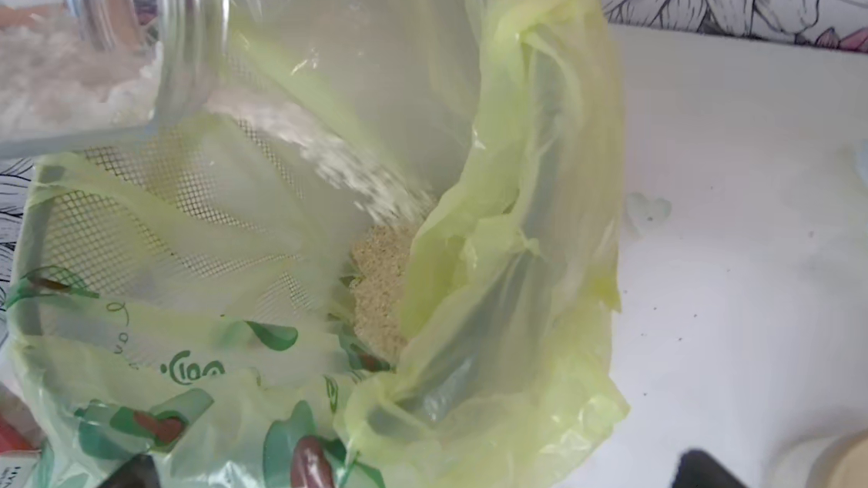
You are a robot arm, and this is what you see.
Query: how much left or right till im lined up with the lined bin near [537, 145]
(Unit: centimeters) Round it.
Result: 4 centimeters to the right
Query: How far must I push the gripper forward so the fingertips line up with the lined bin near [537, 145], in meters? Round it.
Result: 0.09 meters
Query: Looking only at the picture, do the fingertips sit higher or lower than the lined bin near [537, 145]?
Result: lower
